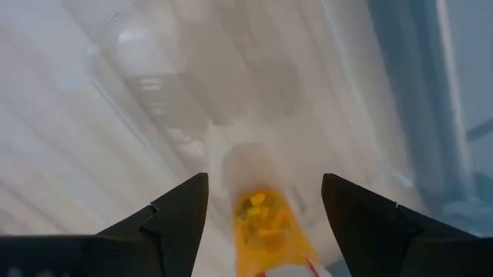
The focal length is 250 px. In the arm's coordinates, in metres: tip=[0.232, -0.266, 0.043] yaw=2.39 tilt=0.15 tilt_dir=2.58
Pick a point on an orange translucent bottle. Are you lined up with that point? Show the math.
Orange translucent bottle: pixel (265, 219)
Spot straight below the gripper: (252, 146)
Gap right in the picture ≈ 0.005 m
Gap up in the picture ≈ -0.034 m
Picture right, in the arm's axes = (cos(yaw), sin(yaw)) = (cos(2.39), sin(2.39)) = (-0.731, 0.683)
Picture up, in the arm's axes = (-sin(yaw), cos(yaw)) = (-0.683, -0.731)
Move = gap right × picture right + gap up × picture up = 0.005 × (-0.731, 0.683) + (-0.034) × (-0.683, -0.731) = (0.020, 0.028) m
New position = tip + move = (0.232, -0.266) + (0.020, 0.028) = (0.252, -0.238) m
Length of the move = √(0.020² + 0.028²) = 0.034 m
Lined up (within 0.02 m)? 0.034 ≥ 0.02, so no
